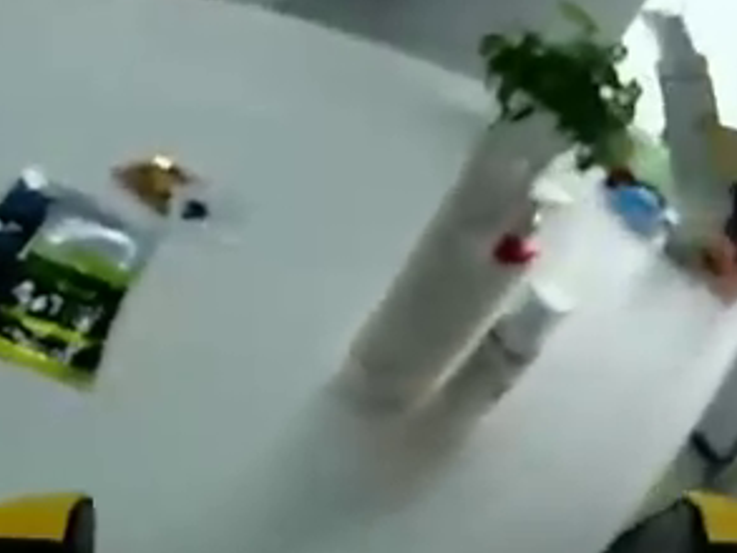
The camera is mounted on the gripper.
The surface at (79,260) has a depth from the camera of 30.9 cm.
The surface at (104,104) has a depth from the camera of 47.3 cm.
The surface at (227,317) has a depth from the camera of 34.3 cm.
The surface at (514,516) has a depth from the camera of 31.6 cm.
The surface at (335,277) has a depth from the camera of 43.5 cm.
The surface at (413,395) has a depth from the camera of 34.2 cm.
